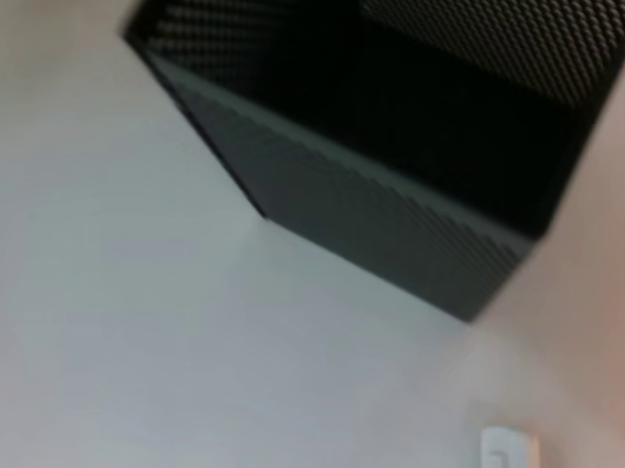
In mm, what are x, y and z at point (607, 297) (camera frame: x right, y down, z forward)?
(83, 18, 199)

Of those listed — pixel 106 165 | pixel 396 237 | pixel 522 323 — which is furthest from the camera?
pixel 106 165

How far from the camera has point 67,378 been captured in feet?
0.695

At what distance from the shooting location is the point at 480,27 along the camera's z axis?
192 mm

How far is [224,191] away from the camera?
8.64 inches

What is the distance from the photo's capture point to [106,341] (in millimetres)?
213

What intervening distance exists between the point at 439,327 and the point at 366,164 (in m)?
0.108

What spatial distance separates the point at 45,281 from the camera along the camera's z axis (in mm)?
219

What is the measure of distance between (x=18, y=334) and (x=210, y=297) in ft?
0.190

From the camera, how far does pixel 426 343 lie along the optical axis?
0.202 metres

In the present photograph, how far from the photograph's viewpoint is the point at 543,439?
0.193 m

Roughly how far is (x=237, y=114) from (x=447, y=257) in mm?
49

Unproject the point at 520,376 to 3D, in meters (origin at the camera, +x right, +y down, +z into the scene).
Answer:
(0.058, 0.039, 0.197)

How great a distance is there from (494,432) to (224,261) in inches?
3.57

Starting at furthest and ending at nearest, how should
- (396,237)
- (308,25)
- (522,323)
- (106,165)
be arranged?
(106,165) > (522,323) > (308,25) > (396,237)

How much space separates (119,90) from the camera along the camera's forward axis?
0.760 ft

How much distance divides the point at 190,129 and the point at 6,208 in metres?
0.062

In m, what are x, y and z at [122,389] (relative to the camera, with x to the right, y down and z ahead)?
(-0.055, 0.045, 0.209)

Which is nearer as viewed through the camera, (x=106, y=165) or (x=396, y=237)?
(x=396, y=237)

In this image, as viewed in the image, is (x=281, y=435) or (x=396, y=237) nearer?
(x=396, y=237)

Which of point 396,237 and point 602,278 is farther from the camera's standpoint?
point 602,278

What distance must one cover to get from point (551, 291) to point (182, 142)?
120mm

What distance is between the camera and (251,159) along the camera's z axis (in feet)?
0.477
